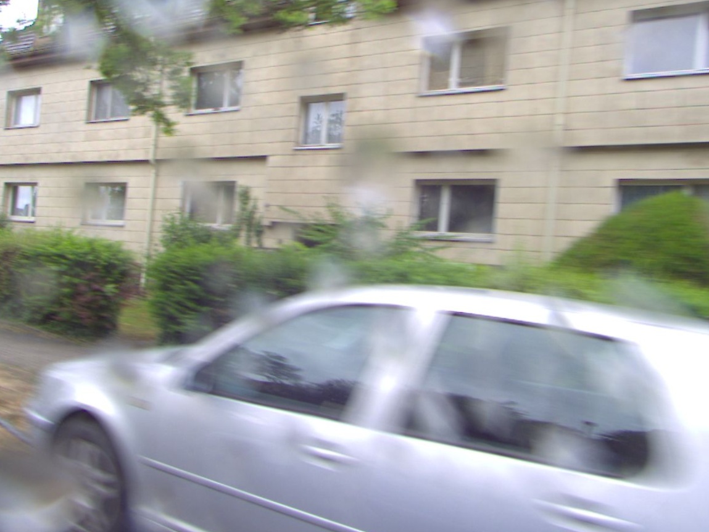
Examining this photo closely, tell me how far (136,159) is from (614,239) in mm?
12195

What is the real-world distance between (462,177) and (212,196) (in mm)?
8008

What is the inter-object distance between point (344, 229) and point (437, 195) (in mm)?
4253

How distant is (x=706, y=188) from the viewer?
10077 mm

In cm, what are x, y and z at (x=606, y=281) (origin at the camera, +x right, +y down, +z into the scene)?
(235, 15, 578)

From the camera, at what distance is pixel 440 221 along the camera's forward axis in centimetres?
1182

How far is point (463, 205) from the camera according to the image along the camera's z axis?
1622 cm

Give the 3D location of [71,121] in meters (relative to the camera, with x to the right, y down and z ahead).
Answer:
(-7.81, -3.80, 16.61)

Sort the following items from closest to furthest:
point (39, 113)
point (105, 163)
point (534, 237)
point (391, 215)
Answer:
point (534, 237) → point (391, 215) → point (105, 163) → point (39, 113)

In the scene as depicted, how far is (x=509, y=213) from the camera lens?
11.1 meters

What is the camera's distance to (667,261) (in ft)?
20.4

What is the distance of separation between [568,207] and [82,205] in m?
12.5

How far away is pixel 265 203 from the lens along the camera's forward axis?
13.4 metres

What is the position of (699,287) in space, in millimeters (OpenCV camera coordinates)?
(3346, 204, 6076)

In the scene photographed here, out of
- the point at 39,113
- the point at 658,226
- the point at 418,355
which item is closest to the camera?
the point at 418,355

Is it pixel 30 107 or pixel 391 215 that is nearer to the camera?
pixel 391 215

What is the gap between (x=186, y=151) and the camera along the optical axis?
14566 mm

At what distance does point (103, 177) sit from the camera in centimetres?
1609

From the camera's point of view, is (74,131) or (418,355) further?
(74,131)

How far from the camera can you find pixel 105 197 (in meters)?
16.3

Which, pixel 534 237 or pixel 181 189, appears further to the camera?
pixel 181 189

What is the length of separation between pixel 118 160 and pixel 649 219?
43.0ft

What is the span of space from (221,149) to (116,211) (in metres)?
4.33
